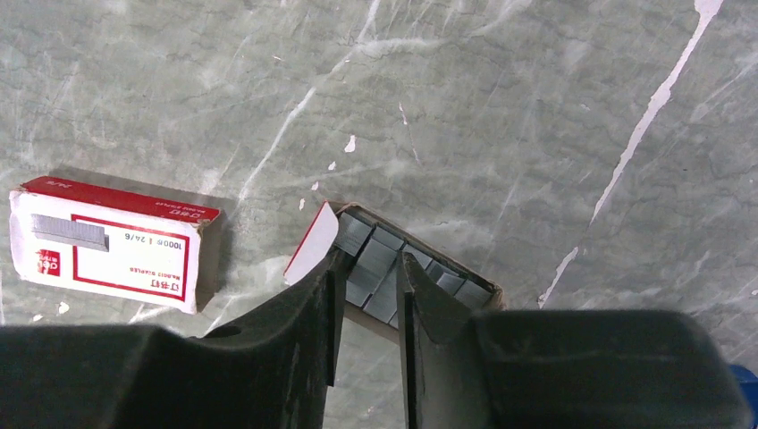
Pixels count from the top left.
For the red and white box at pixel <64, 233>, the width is 40 mm.
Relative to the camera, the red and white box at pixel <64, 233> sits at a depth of 140 mm.
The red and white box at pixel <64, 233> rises 18 mm from the work surface.
